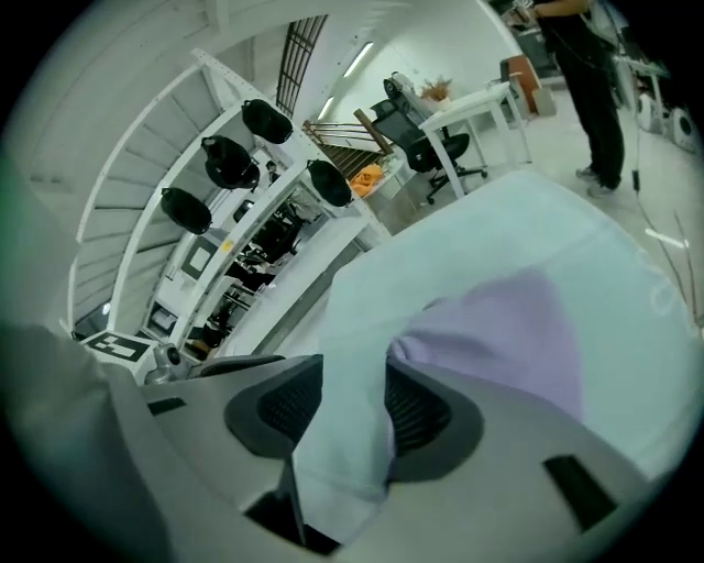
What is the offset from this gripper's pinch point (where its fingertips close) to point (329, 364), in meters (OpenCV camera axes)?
(-0.042, 0.119, 0.200)

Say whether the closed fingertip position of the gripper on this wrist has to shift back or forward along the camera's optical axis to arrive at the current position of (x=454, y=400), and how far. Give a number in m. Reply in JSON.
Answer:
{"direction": "back", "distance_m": 0.061}

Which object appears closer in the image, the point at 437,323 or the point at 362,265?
the point at 437,323

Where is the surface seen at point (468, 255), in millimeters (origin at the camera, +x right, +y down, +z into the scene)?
(200, -40, 257)

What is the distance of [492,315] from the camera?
0.177 meters

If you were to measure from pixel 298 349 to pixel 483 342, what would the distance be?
54.52 inches

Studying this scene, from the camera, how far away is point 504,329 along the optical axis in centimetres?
15.8

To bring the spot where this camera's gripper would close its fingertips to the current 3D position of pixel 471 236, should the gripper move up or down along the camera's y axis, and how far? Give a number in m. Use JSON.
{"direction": "up", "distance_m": 0.131}

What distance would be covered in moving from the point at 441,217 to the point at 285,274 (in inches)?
42.30

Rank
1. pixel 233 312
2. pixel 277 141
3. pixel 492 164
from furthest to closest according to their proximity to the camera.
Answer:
pixel 233 312 → pixel 492 164 → pixel 277 141

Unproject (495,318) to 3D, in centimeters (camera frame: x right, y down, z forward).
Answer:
(18.2, 5.2, 17.2)

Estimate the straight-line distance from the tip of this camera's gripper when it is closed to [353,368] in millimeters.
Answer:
190

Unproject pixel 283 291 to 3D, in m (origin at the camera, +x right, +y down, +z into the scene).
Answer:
(-0.425, 0.082, 0.951)

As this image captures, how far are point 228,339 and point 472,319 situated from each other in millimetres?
1707

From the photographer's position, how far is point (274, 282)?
124.7cm

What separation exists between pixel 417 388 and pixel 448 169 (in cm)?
151.1

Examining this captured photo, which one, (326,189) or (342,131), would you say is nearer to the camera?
(326,189)

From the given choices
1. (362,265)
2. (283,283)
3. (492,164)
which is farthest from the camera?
(492,164)

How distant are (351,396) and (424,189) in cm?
201.5

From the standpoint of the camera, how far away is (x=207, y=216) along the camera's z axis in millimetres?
543

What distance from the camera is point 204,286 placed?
2.029 feet

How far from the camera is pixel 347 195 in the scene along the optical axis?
0.740 m

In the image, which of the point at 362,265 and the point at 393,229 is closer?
the point at 362,265

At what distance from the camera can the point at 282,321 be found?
59.21 inches

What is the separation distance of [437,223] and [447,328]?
0.855ft

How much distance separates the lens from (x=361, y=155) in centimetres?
347.1

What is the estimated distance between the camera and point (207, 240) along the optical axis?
2.308 ft
